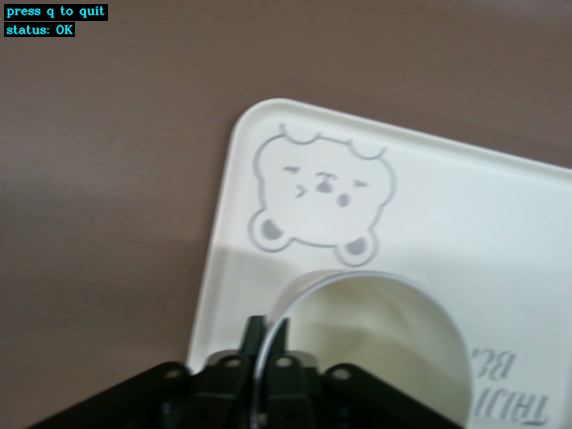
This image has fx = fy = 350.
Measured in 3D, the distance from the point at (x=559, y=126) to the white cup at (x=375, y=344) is 9.4 inches.
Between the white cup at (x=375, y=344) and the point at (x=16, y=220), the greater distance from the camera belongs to the point at (x=16, y=220).
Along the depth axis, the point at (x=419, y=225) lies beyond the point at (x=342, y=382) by 6.0 inches.
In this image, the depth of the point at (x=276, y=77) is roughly 9.7 inches.
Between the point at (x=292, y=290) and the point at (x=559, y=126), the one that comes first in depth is the point at (x=292, y=290).
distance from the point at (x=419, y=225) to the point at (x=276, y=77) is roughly 6.0 inches
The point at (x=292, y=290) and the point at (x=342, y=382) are 3.2 inches apart.
